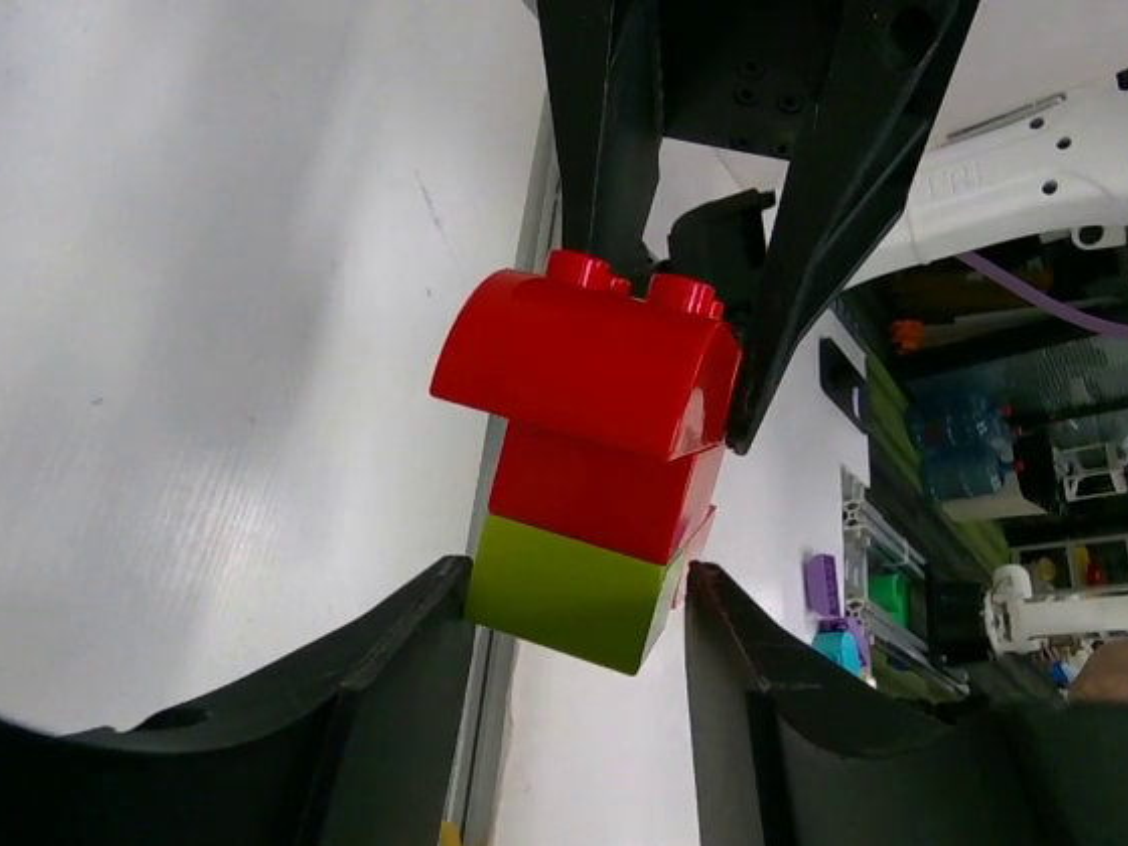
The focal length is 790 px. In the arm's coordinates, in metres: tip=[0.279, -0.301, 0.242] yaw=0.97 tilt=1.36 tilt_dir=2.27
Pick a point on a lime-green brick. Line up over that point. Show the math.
Lime-green brick: at (591, 603)
Spot straight below the gripper: (95, 668)
Offset right in the picture ≈ -0.009 m (measured parallel to the ground, though from here the point appears right of the landing spot)
Offset up in the picture ≈ -0.008 m (measured parallel to the ground, though from here the point appears above the landing spot)
Picture right, in the arm's axes = (cos(yaw), sin(yaw)) = (cos(0.97), sin(0.97)) = (0.565, 0.825)
Picture up, in the arm's axes = (-sin(yaw), cos(yaw)) = (-0.825, 0.565)
Move = offset right * picture right + offset up * picture up = -0.009 * (0.565, 0.825) + (-0.008) * (-0.825, 0.565) = (0.002, -0.012) m
New position = tip + move = (0.279, -0.301) + (0.002, -0.012) = (0.281, -0.313) m
Distance to move = sqrt(0.002^2 + (-0.012)^2) = 0.012 m
Lined up before moving (within 0.02 m)? 0.012 < 0.02, so yes
